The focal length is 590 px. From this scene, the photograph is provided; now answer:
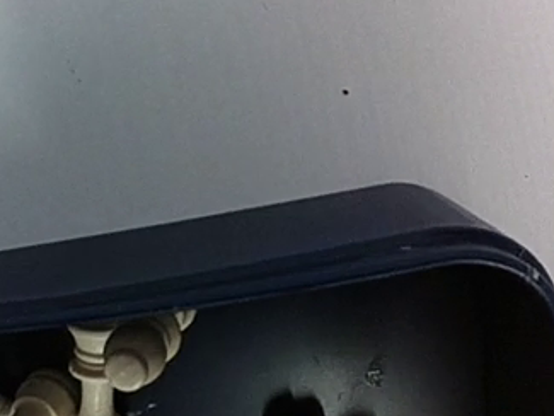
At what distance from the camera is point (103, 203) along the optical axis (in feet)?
0.472

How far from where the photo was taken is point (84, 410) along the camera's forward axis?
0.139m

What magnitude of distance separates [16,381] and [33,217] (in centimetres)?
5.0

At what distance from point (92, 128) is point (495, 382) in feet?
0.398

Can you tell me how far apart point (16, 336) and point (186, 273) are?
0.085 meters

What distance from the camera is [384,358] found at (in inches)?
5.78

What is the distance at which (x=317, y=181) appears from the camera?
0.465ft

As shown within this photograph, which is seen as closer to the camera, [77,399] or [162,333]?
[162,333]

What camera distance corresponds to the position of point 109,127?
0.461 feet

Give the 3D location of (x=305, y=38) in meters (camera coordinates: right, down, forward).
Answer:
(0.008, -0.040, 0.136)

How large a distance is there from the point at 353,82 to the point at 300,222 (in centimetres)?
4.1

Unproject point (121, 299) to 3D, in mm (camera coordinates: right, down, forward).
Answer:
(-24, 14, 89)

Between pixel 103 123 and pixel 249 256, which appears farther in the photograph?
pixel 103 123

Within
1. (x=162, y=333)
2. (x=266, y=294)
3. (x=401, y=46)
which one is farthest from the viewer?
(x=401, y=46)

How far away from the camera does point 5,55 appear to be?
0.451 ft

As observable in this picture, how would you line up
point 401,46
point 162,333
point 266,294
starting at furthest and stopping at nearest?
point 401,46
point 162,333
point 266,294

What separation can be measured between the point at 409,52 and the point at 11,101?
0.102m

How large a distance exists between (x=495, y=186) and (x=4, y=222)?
128 mm

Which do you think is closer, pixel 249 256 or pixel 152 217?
pixel 249 256

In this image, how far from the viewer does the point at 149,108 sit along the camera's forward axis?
0.139 m

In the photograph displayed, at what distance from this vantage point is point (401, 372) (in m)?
0.147

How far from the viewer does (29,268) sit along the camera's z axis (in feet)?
0.388

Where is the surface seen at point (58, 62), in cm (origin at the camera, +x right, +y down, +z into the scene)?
(-5.5, -3.7, 13.8)
